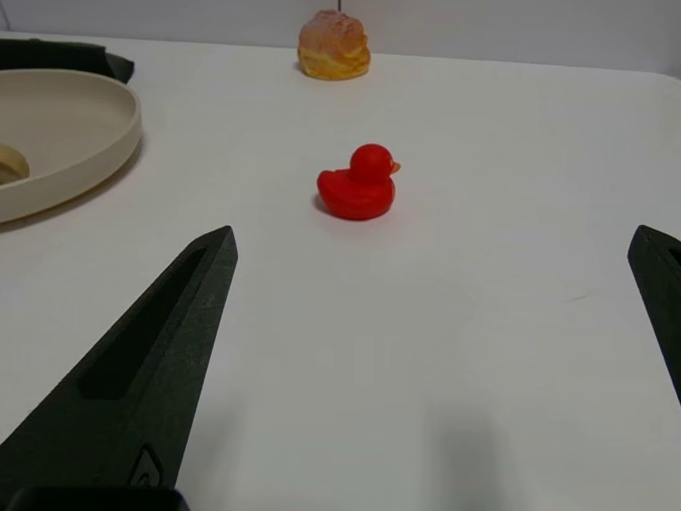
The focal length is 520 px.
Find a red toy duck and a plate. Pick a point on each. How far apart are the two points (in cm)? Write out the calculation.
Red toy duck: pixel (359, 182), depth ≈ 33.9 cm
Plate: pixel (72, 119), depth ≈ 42.3 cm
Gap in the image plane ≈ 24.9 cm
Depth gap = 42.3 - 33.9 = 8.4 cm
Distance = sqrt(gap in the image plane^2 + depth gap^2) = sqrt(24.9^2 + 8.4^2) = 26.3 cm
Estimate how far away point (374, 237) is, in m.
0.328
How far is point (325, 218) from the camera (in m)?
0.343
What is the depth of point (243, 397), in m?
0.230
